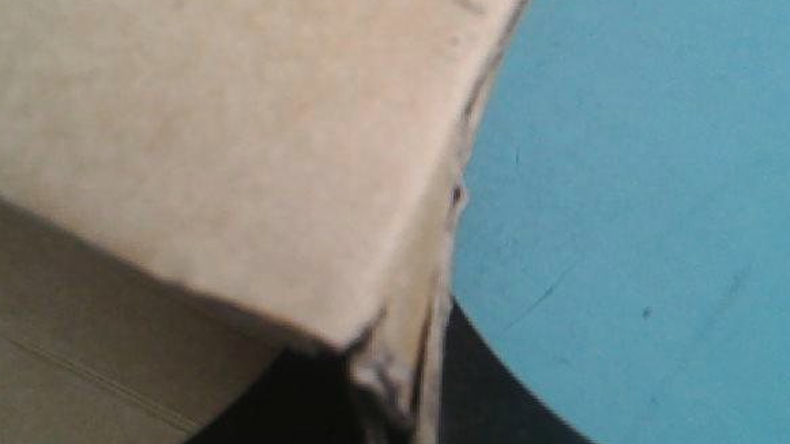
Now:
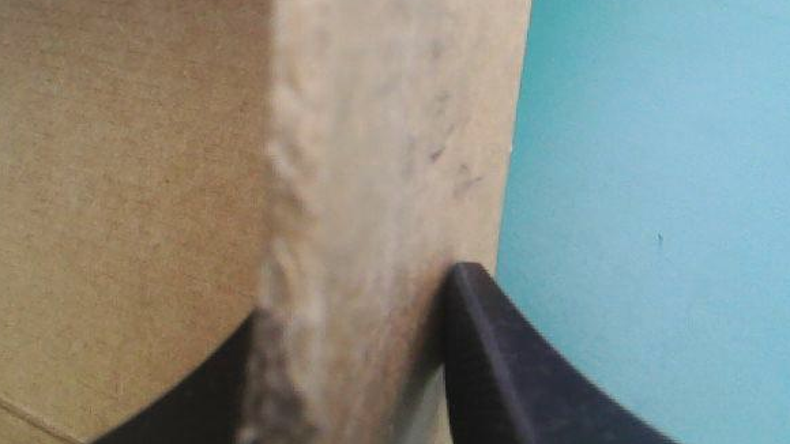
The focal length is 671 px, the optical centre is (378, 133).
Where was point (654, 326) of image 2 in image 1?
[776, 72]
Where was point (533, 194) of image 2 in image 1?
out of view
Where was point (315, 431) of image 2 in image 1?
moved
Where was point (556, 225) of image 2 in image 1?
out of view
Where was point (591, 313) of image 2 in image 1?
[703, 49]
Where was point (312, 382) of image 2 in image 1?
moved
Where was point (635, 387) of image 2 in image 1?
[747, 138]
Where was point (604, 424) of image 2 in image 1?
on the gripper
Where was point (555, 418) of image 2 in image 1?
on the gripper
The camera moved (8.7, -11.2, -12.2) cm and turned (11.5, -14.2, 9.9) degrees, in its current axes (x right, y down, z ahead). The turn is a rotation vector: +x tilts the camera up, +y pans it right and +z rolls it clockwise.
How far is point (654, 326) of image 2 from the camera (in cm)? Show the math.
Same point in image 1: (776, 72)
Lens distortion: small
Corrected for the turn = (776, 72) rotated by (-11.5, 14.2, -9.9) degrees = (1031, 111)
Shift in x = 1031 - 654 = 377 px
Pixels from centre = 1031 - 378 = 653 px
Depth = (focal length × move right - pixels from centre × move ahead) / shift = (671 × 8.7 - 653 × (-12.2)) / 377 = (5837.7 - (-7966.6)) / 377 = 13804.3 / 377 = 36.6 cm
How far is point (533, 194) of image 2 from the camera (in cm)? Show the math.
Same point in image 1: out of view, so can't triangulate
Depth by eye ≈ 41.5 cm
